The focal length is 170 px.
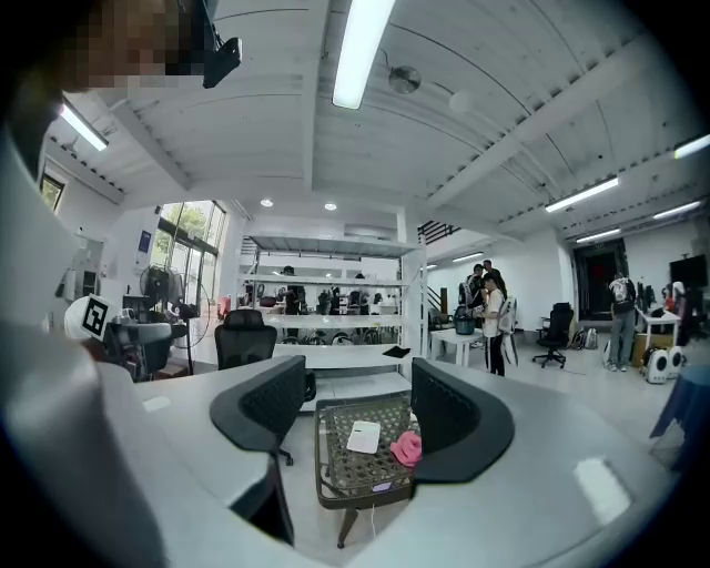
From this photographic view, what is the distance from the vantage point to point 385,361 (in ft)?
5.228

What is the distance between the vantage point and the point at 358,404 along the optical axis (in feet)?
2.717

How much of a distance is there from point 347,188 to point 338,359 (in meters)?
2.203

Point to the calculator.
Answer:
[363, 436]

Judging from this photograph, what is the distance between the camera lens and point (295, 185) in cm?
206.8

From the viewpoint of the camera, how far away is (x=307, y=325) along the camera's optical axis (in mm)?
1449

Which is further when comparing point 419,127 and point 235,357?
point 419,127

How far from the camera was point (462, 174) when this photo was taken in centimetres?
175.3

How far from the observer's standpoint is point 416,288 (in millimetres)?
2214

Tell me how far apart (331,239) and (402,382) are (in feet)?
6.319

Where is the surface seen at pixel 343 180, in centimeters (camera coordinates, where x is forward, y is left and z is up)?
(217.0, 17.2, 134.4)

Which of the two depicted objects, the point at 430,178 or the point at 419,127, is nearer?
the point at 419,127

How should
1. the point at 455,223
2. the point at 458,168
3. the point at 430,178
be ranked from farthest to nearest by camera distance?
the point at 455,223 → the point at 430,178 → the point at 458,168

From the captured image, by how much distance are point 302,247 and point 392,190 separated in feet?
5.306

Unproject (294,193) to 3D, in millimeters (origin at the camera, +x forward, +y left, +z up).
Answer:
(2096, 844, 1128)

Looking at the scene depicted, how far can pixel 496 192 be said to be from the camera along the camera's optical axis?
2037mm

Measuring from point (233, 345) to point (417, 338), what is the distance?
2110 mm

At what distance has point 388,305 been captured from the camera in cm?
439.1
